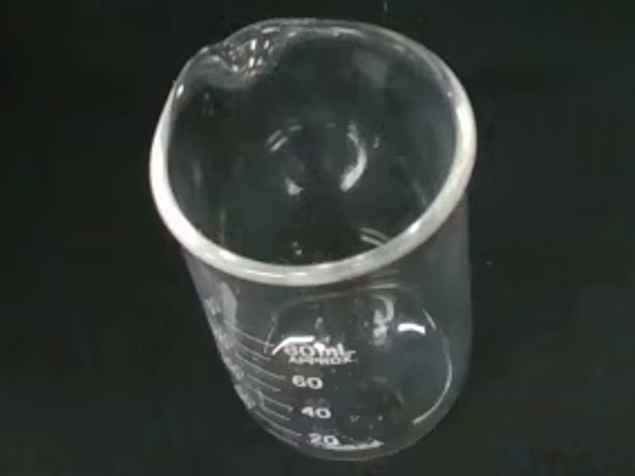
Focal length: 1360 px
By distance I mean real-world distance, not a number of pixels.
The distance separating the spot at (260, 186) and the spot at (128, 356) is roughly 6.2 centimetres.
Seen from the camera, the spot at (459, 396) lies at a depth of 27.9 centimetres.
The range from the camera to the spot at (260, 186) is 25.0 centimetres.
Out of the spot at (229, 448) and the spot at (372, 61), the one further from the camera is the spot at (229, 448).
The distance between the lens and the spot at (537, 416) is 27.5 centimetres.
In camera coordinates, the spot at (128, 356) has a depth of 29.2 centimetres.
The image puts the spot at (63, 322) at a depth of 29.8 centimetres.
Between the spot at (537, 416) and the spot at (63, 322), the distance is 10.3 centimetres.
